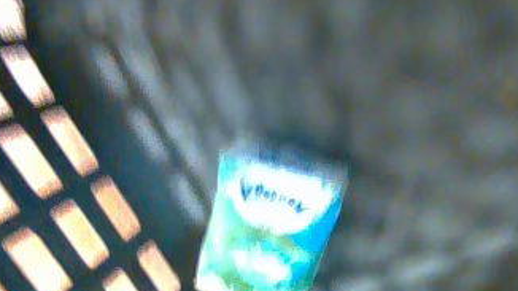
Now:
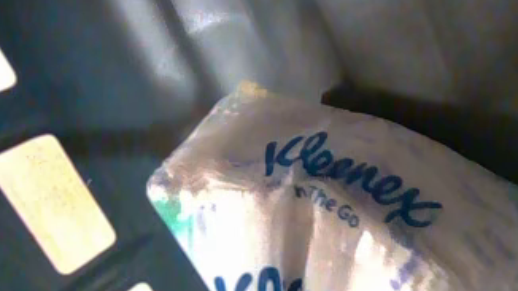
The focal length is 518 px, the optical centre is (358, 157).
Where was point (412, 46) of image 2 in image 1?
[253, 132]
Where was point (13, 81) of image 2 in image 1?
[97, 164]
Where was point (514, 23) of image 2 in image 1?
[283, 121]
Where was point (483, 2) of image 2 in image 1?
[273, 116]
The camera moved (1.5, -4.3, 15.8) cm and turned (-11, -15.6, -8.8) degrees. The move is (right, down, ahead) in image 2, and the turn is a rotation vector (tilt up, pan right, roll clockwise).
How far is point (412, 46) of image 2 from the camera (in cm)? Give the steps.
In image 1: (253, 132)
Lens distortion: small
Without the rotation = (253, 132) rotated by (11, 15.6, 8.8) degrees = (407, 26)
Shift in y = 26 - 46 = -20 px
Pixels from centre = 26 - 157 = -131 px
Depth = (focal length * move down - pixels from centre * move ahead) / shift = (518 * (-4.3) - (-131) * 15.8) / (-20) = (-2227.4 - (-2069.8)) / (-20) = -157.6 / (-20) = 7.9 cm
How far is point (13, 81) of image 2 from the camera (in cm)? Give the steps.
In image 1: (97, 164)
Lens distortion: small
Without the rotation = (97, 164) rotated by (11, 15.6, 8.8) degrees = (261, 40)
Shift in x = 261 - 13 = 248 px
Pixels from centre = 261 - 358 = -97 px
Depth = (focal length * move right - pixels from centre * move ahead) / shift = (518 * 1.5 - (-97) * 15.8) / 248 = (777 - (-1532.6)) / 248 = 2309.6 / 248 = 9.3 cm
